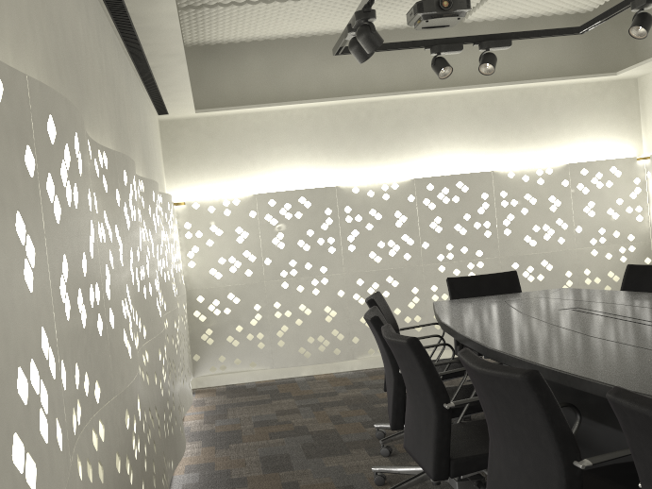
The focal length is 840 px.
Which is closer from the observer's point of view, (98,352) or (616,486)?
(98,352)

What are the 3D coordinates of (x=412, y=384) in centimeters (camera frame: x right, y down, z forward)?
(28, 45, 267)

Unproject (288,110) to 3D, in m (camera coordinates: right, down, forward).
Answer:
(-0.29, -1.00, 6.33)

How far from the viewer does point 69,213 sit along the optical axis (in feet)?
5.18

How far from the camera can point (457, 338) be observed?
3.31 meters

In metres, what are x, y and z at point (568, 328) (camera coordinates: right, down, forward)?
(0.88, 0.31, 3.08)

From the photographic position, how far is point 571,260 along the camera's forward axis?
6.47 meters

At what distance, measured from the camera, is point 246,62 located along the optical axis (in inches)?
247

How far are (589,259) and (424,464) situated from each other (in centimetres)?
425

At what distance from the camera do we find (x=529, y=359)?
2.54m

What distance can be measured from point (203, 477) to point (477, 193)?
11.0ft

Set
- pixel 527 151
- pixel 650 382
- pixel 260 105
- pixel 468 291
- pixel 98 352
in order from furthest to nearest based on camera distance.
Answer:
1. pixel 527 151
2. pixel 260 105
3. pixel 468 291
4. pixel 650 382
5. pixel 98 352

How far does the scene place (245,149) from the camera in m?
6.29

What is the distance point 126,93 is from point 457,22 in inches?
88.5

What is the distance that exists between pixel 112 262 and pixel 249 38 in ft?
13.2

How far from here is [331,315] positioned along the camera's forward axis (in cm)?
638

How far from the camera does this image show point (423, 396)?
2.61 meters

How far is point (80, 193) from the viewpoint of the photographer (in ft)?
5.65

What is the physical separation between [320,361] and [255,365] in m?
0.51

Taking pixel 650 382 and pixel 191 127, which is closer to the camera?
pixel 650 382

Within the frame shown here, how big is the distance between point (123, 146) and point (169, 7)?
0.58m

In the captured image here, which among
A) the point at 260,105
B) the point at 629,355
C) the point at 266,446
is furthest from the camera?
the point at 260,105
